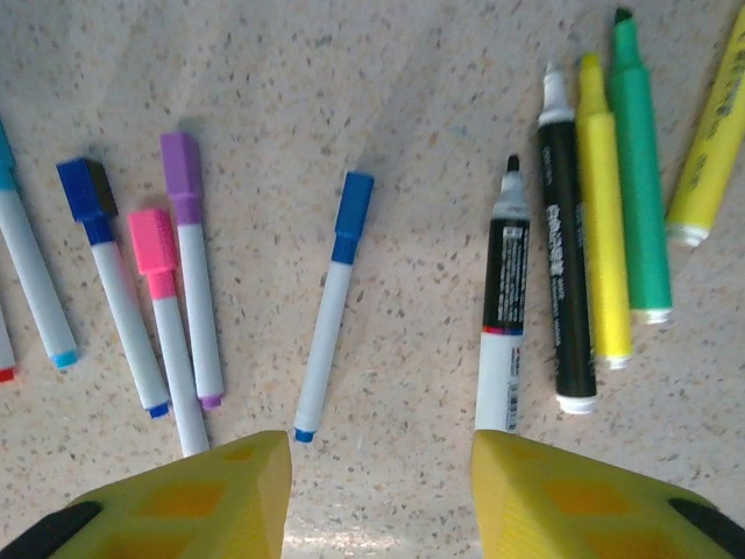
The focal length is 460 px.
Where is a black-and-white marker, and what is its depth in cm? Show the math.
Pixel: (505, 315)
Edges: (484, 292), (524, 295)
Span in the image = √((524 - 484)² + (295 - 292)²) = 40 px
True span ≈ 1.5 cm
Distance from the camera = focal length × true span / span in the image = 460 × 1.5 / 40 = 17.2 cm
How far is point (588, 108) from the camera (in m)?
0.173
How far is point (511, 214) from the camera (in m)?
0.173
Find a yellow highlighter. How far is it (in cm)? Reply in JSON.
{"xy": [711, 140], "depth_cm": 17.4}
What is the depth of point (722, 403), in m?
0.190
